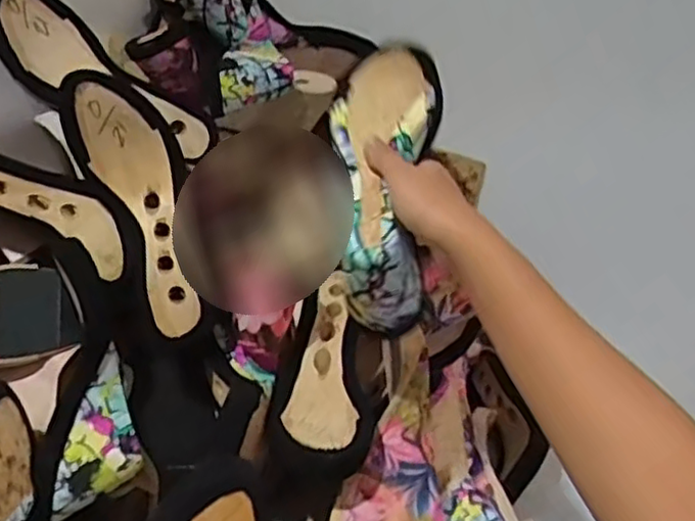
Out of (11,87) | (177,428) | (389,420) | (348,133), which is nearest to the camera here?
(348,133)

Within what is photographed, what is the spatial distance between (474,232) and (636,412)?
5.53 inches

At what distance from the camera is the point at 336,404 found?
22.73 inches

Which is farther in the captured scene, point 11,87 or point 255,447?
point 11,87

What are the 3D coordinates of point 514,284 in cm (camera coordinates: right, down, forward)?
(10.0, 1.4, 41.4)

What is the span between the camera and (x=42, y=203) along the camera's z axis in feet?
2.166

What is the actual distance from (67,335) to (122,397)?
0.303 ft

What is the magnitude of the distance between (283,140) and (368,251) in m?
0.378

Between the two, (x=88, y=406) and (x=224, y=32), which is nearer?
(x=88, y=406)

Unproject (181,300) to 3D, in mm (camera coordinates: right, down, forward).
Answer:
(-143, 35, 594)

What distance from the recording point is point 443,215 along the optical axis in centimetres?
44.5

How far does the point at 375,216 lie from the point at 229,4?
33.5cm

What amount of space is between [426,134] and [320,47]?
1.305 feet

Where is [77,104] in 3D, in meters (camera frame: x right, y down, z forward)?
(-0.236, -0.136, 0.603)

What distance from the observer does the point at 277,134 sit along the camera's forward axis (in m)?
0.814

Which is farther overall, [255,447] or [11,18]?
[11,18]

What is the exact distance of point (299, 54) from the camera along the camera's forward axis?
0.897 m

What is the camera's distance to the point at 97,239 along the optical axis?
2.146 feet

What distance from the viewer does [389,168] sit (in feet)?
1.586

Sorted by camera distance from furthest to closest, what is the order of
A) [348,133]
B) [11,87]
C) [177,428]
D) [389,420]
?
[11,87]
[177,428]
[389,420]
[348,133]

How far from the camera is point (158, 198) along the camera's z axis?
62.5 cm

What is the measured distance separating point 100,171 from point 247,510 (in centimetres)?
35.4

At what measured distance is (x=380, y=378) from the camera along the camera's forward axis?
691 millimetres
